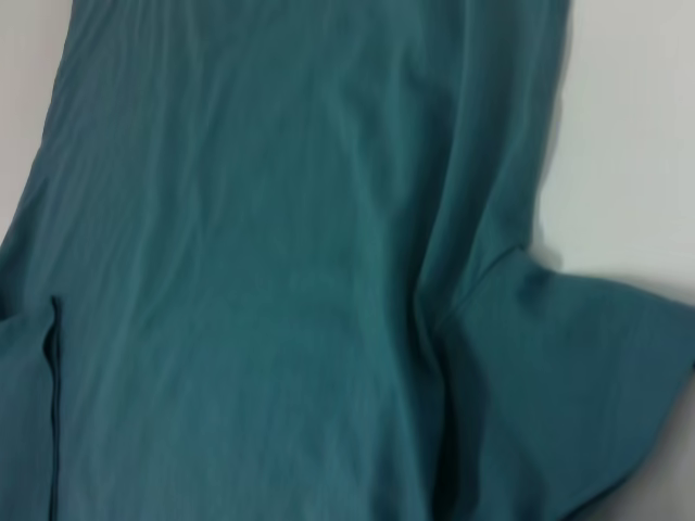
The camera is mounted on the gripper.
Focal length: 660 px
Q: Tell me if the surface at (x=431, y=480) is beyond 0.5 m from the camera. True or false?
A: false
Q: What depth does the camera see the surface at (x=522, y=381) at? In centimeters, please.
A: 24
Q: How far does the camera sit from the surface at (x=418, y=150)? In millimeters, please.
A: 300
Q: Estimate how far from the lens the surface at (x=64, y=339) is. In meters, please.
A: 0.47
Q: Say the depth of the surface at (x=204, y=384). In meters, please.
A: 0.35
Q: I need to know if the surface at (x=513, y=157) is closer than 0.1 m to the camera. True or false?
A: false
